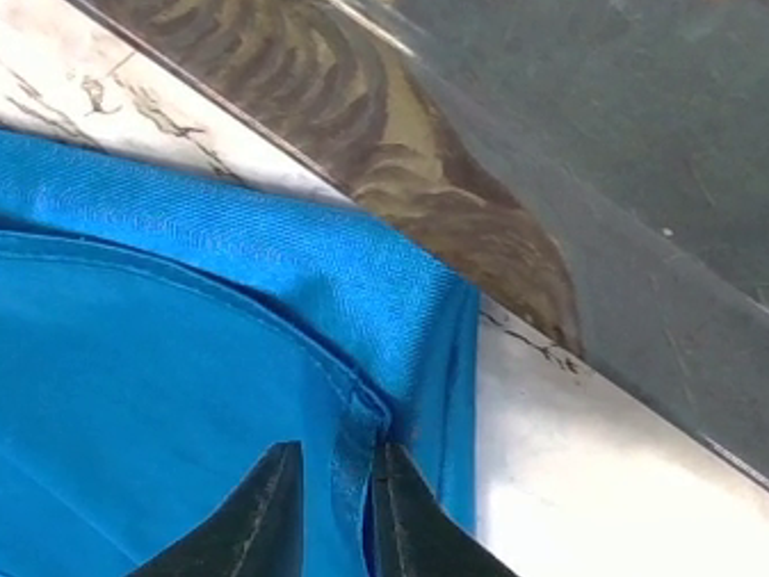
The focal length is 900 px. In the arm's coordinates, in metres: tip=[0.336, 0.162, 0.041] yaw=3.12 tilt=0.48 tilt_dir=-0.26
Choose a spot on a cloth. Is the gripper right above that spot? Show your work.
Cloth: pixel (65, 338)
Going straight down, the gripper lands at: (377, 403)
Error right in the picture ≈ -0.083 m
Error up in the picture ≈ -0.025 m (measured parallel to the ground, though from here the point appears above the landing spot)
Picture right, in the arm's axes = (cos(yaw), sin(yaw)) = (cos(3.12), sin(3.12)) = (-1.000, 0.022)
Picture up, in the arm's axes = (-sin(yaw), cos(yaw)) = (-0.022, -1.000)
Move = error right × picture right + error up × picture up = -0.083 × (-1.000, 0.022) + (-0.025) × (-0.022, -1.000) = (0.084, 0.023) m
Goal = tip + move = (0.336, 0.162) + (0.084, 0.023) = (0.420, 0.185) m
Length of the move = √(0.084² + 0.023²) = 0.087 m
Lined up (within 0.02 m)? 0.087 ≥ 0.02, so no
